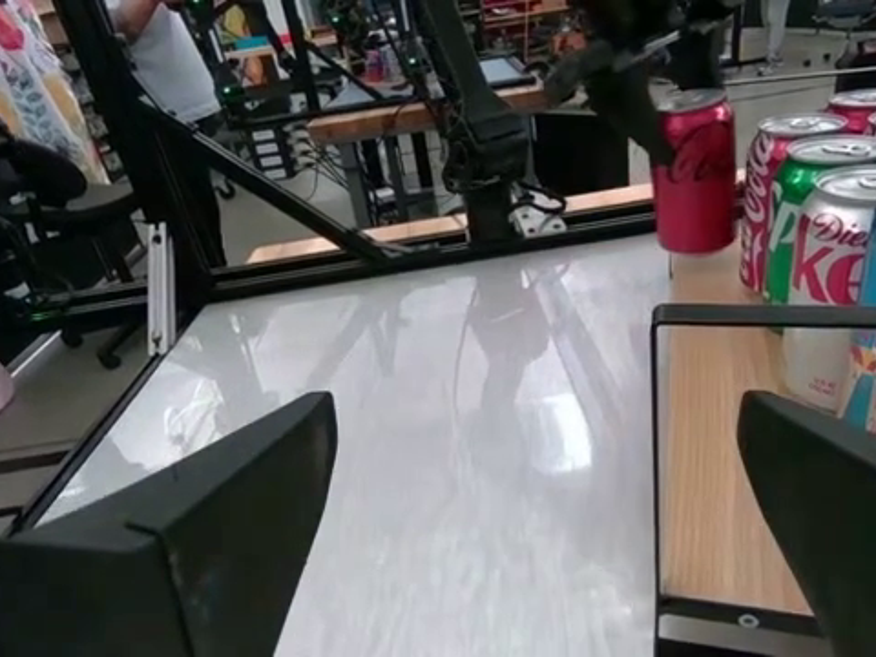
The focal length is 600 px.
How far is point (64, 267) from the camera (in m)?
2.756
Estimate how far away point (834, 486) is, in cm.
8.2
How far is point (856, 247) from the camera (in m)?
0.273
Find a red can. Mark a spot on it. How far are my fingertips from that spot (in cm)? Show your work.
Where the fingertips would meet: pixel (539, 430), depth ~ 10.9 cm
Red can: pixel (694, 185), depth ~ 45.9 cm
Ahead = object depth - fingertip depth = 45.9 - 10.9 = 35.0 cm
Right of the fingertips ~ 15.4 cm
Down from the fingertips ~ -12.9 cm
Distance = sqrt(ahead**2 + right**2 + down**2) = sqrt(35.0**2 + 15.4**2 + (-12.9)**2) = 40.4 cm
